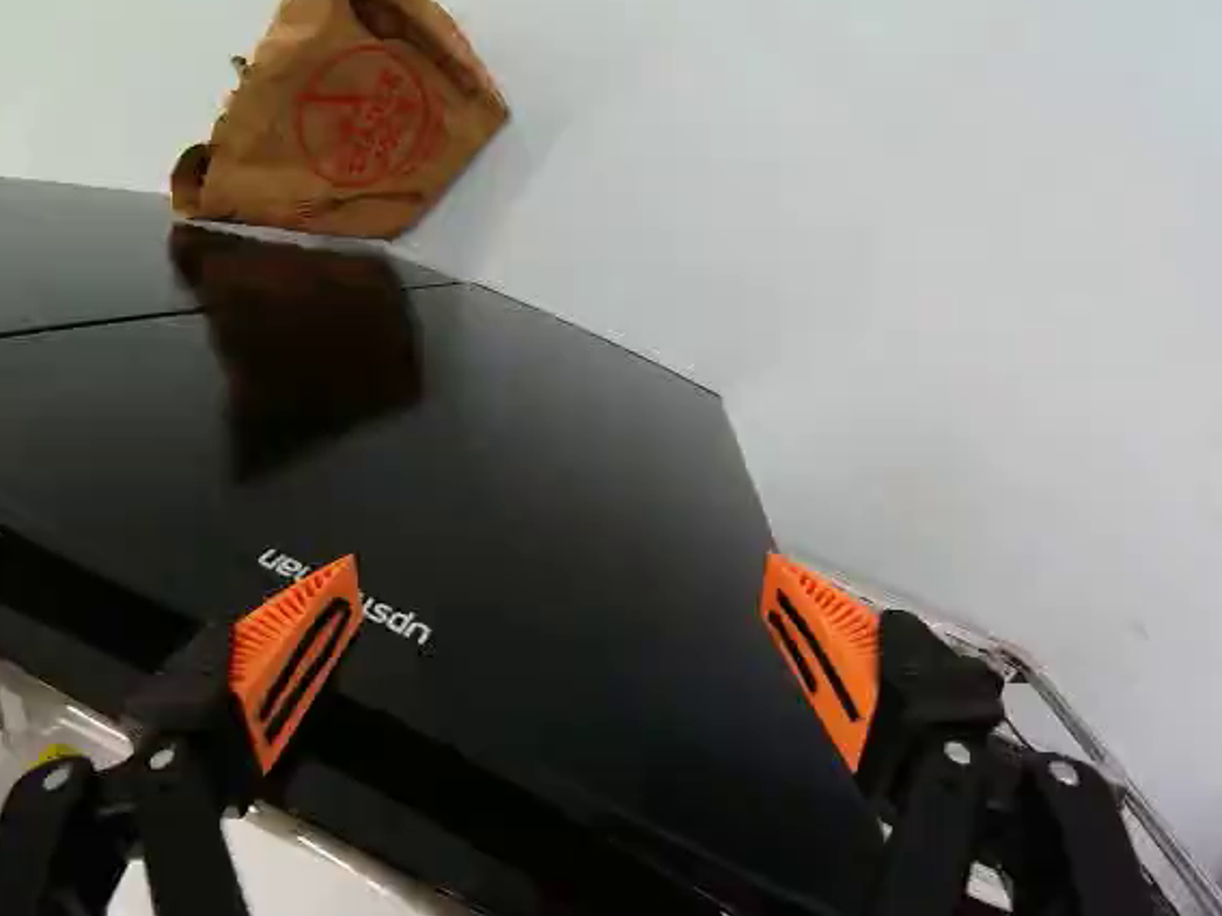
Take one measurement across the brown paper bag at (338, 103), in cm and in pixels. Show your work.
Actual size ≈ 31.9 cm
Opposite edges: (251, 52), (459, 174)
Size in the image = √((459 - 251)² + (174 - 52)²) = 241 px
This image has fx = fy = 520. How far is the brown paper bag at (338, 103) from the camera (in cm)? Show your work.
Depth = focal length · actual size / size in the image = 520 · 31.9 / 241 = 68.8 cm
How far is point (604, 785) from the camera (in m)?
0.16
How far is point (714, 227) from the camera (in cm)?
79.8
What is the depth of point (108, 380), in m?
0.25
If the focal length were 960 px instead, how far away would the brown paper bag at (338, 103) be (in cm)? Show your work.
Depth = focal length · actual size / size in the image = 960 · 31.9 / 241 = 127.1 cm
